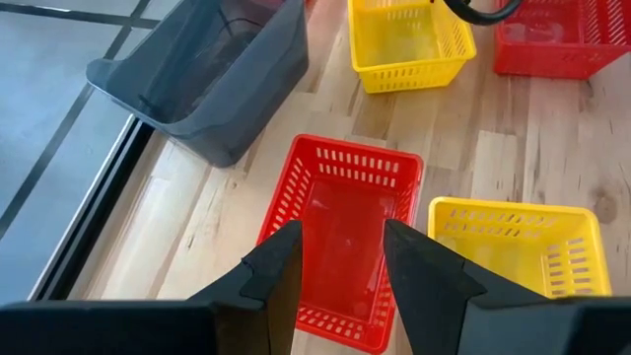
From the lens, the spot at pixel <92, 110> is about 161.3 cm away.
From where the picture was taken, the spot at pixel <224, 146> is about 31.7 cm away.
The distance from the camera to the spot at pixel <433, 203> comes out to 24.7 cm.
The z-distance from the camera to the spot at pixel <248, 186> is 33.6 cm.
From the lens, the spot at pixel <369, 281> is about 28.1 cm away.
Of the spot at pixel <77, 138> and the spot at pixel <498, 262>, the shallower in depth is the spot at pixel <498, 262>.
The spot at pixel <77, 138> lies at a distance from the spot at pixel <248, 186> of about 166.2 cm.
